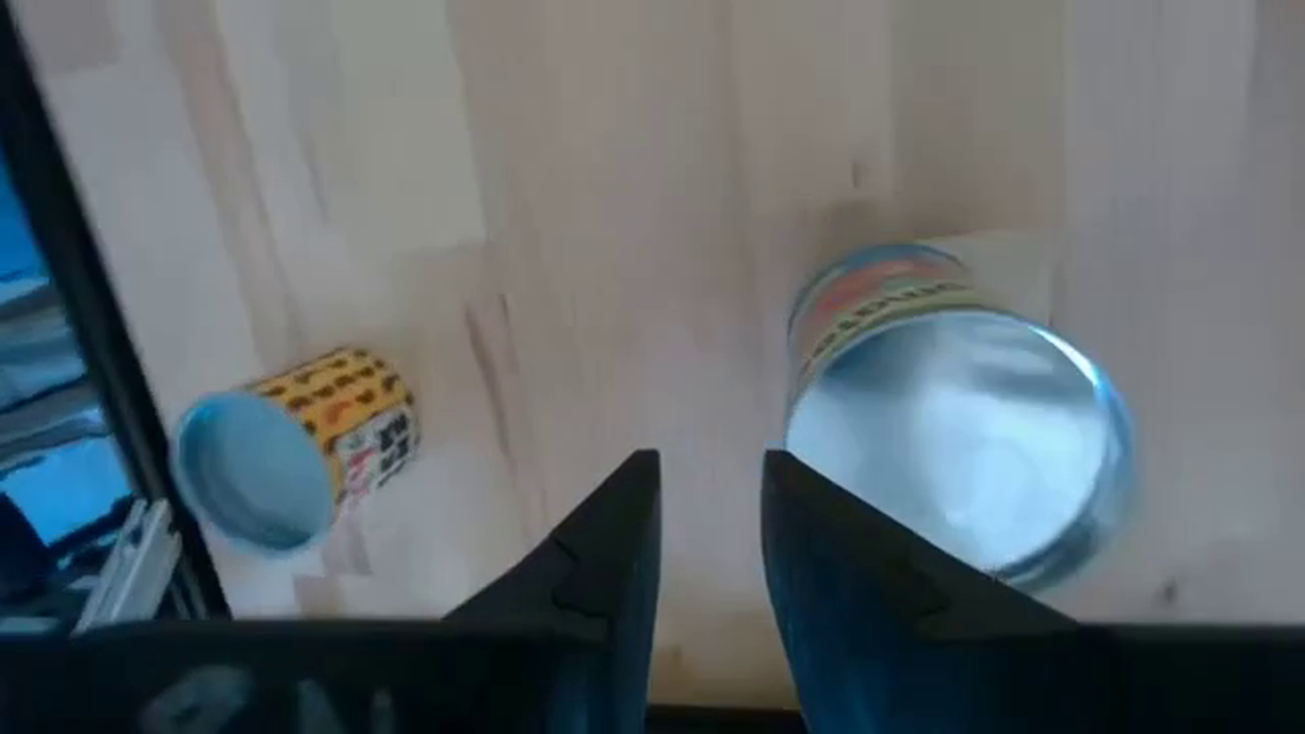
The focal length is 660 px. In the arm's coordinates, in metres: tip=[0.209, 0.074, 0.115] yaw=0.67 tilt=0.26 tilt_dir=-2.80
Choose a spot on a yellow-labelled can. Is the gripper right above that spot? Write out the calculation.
Yellow-labelled can: pixel (308, 449)
Where the gripper would land: (770, 319)
Gap right in the image ≈ -0.148 m
Gap up in the image ≈ -0.042 m
Image right, in the arm's axes = (cos(yaw), sin(yaw)) = (cos(0.67), sin(0.67)) = (0.784, 0.621)
Image up, in the arm's axes = (-sin(yaw), cos(yaw)) = (-0.621, 0.784)
Move = gap right · image right + gap up · image up = -0.148 · (0.784, 0.621) + (-0.042) · (-0.621, 0.784) = (-0.090, -0.125) m
Goal = tip + move = (0.209, 0.074) + (-0.090, -0.125) = (0.119, -0.051) m
Distance to move = √((-0.090)² + (-0.125)²) = 0.154 m
Lined up (within 0.02 m)? 0.154 ≥ 0.02, so no
